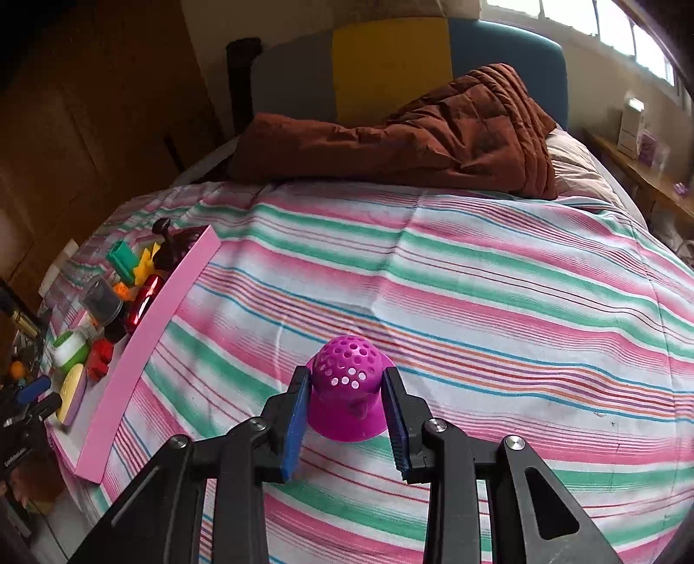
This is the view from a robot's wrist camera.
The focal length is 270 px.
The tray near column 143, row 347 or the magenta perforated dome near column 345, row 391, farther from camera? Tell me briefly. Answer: The tray is further away.
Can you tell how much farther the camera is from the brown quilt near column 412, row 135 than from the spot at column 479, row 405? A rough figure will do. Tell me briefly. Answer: The brown quilt near column 412, row 135 is 0.13 m farther back.
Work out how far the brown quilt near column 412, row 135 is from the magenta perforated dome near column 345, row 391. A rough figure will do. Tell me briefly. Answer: About 0.31 m, straight-line.
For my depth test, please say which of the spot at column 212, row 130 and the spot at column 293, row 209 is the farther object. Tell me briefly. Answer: The spot at column 212, row 130 is further away.
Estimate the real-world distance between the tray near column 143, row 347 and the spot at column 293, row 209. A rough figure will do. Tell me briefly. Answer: Best guess: 0.23 m.
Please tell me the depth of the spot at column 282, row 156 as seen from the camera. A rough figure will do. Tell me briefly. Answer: Approximately 0.32 m.
